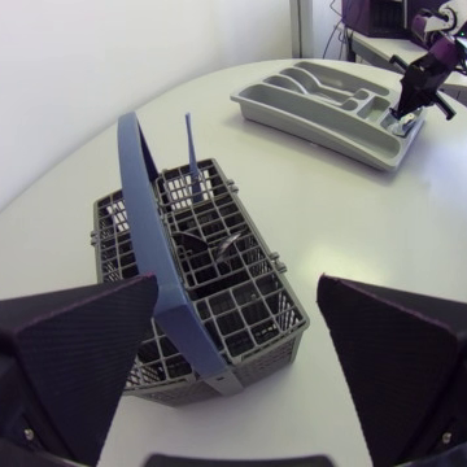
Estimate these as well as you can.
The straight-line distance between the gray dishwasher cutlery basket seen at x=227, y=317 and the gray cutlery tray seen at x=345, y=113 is 45.4 cm.
